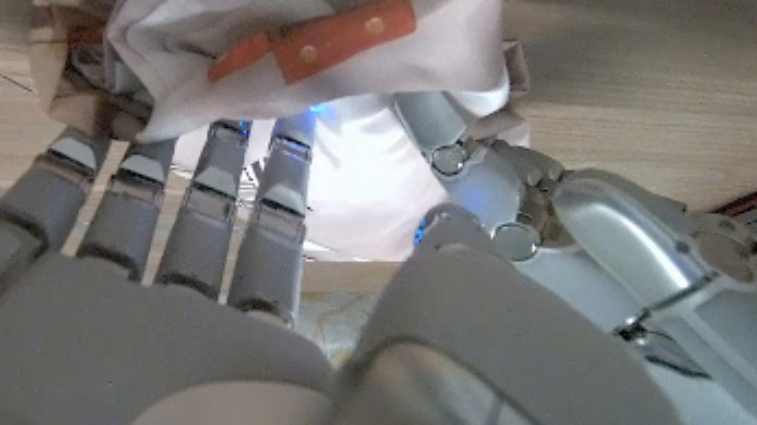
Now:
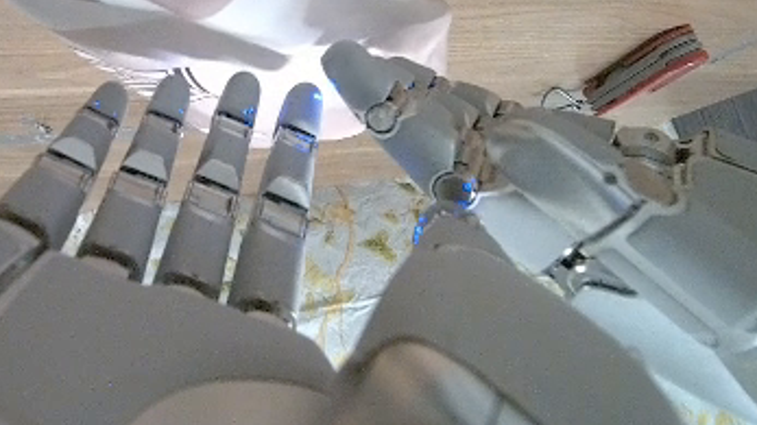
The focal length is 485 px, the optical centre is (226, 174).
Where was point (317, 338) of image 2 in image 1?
out of view
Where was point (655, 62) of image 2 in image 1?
out of view
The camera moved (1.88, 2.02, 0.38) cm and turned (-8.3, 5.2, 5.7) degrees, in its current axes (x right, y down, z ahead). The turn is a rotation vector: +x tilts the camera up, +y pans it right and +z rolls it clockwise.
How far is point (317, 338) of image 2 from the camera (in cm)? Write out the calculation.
Match in image 1: out of view, so can't triangulate
Depth by eye ≈ 62.0 cm
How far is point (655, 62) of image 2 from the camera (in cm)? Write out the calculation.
Match in image 1: out of view, so can't triangulate
Depth by eye ≈ 38.6 cm
